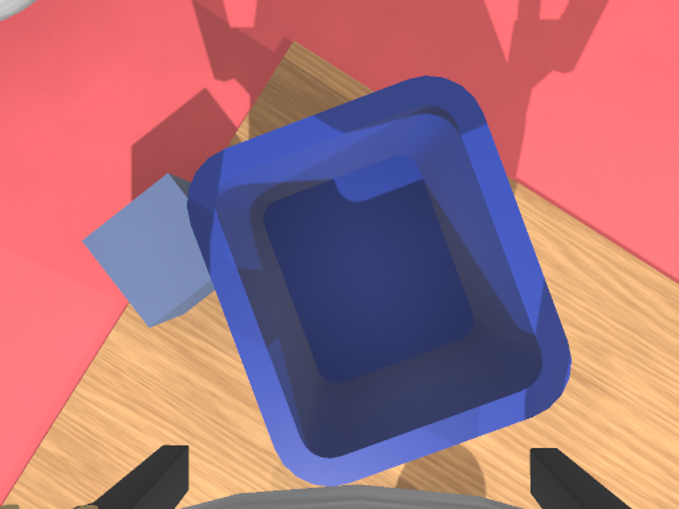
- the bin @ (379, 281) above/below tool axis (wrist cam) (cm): up 4.6
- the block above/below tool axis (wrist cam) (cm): up 5.9
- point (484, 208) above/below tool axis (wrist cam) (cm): up 7.0
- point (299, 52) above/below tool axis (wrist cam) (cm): up 14.8
